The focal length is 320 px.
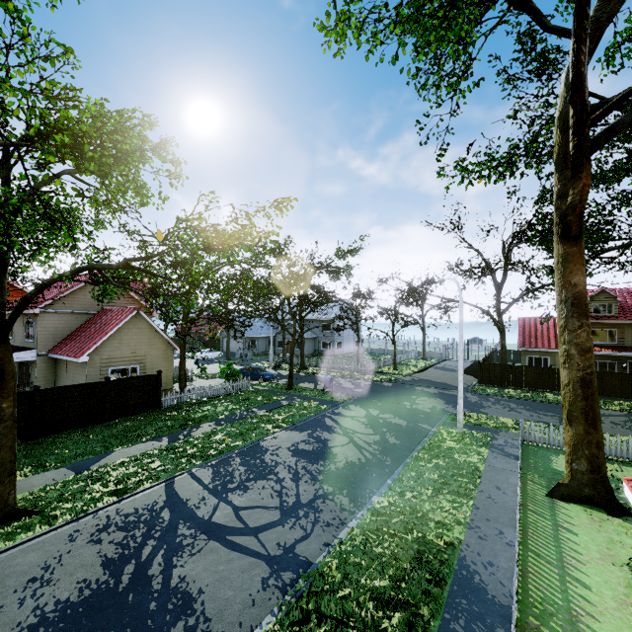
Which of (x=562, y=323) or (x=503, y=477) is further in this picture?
(x=503, y=477)

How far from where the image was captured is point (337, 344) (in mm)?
52188

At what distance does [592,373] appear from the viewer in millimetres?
10688

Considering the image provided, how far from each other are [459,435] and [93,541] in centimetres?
1580

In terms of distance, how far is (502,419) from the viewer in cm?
1986

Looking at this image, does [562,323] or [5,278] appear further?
[562,323]

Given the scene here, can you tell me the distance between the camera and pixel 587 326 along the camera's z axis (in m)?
10.9

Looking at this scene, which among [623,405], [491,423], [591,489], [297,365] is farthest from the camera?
[297,365]

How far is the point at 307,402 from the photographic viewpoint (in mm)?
23172

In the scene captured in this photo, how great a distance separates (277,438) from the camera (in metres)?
16.1

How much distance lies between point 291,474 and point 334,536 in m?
3.80

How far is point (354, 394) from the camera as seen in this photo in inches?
1034

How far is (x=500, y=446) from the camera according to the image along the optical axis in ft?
49.6

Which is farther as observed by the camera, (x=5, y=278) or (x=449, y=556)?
(x=5, y=278)

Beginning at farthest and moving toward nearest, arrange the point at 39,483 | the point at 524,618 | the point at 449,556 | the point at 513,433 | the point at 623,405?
the point at 623,405 → the point at 513,433 → the point at 39,483 → the point at 449,556 → the point at 524,618

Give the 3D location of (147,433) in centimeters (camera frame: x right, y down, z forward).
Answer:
(-843, 586, 1582)

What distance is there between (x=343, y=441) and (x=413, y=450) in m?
3.36

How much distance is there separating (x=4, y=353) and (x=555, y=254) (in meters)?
18.6

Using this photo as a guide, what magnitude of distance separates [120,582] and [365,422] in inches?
550

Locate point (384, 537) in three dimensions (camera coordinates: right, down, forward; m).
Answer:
(1.88, 6.08, 8.66)

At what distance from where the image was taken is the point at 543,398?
2525cm

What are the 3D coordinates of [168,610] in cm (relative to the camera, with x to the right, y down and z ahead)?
(-304, 607, 651)

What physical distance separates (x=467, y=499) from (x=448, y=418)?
9.96 m
